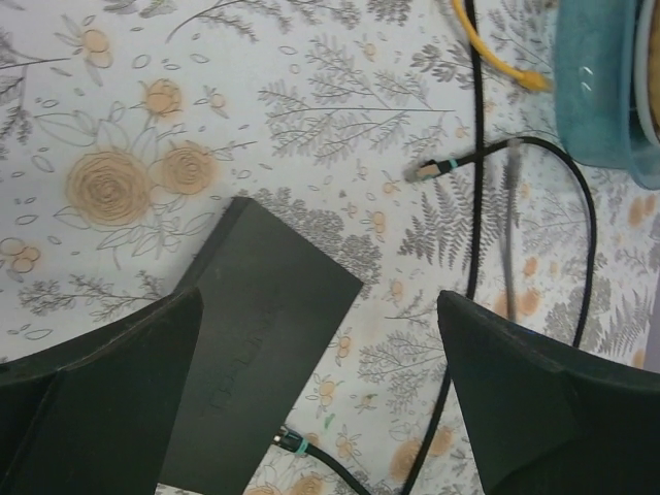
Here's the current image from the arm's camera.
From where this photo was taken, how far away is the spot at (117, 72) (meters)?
About 0.202 m.

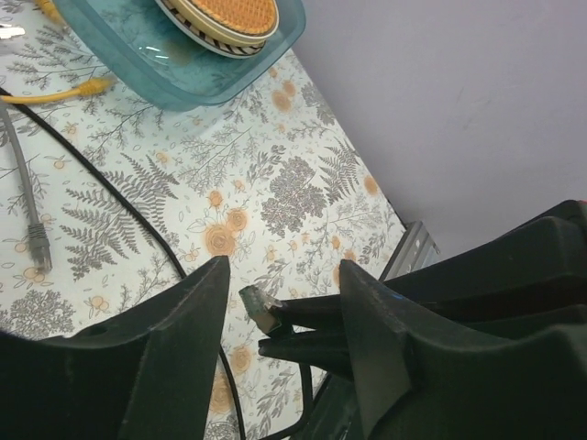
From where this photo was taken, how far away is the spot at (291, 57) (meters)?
About 0.649 m.

